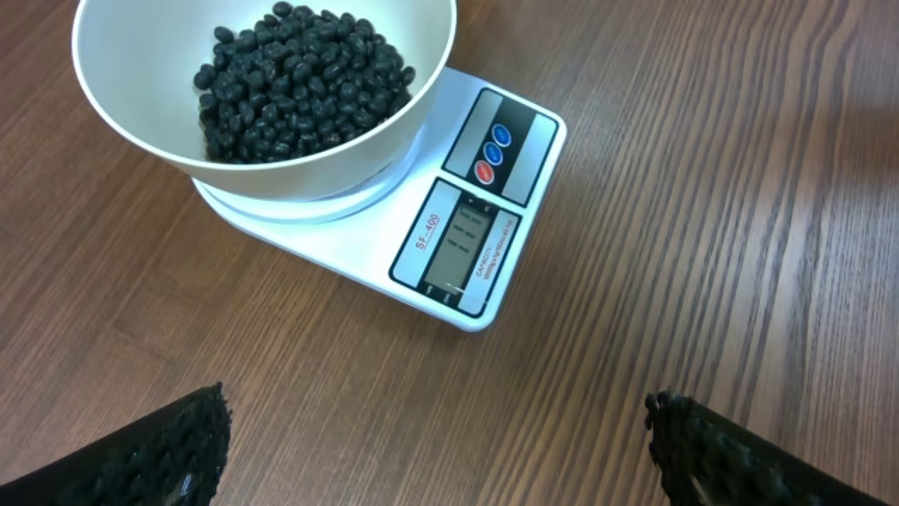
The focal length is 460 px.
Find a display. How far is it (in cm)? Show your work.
Location: (457, 250)
Opposite edges: (441, 287), (475, 210)
Span in pixels = √((475 − 441)² + (287 − 210)²) = 84 px
True span ≈ 5.0 cm
Distance from the camera = focal length × true span / span in pixels = 460 × 5.0 / 84 = 27.4 cm
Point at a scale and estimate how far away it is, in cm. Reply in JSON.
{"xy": [423, 232], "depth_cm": 25.7}
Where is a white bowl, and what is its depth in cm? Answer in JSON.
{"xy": [142, 40], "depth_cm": 22.9}
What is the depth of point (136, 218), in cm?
27.6
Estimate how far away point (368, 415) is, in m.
0.24
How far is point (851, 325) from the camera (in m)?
0.27
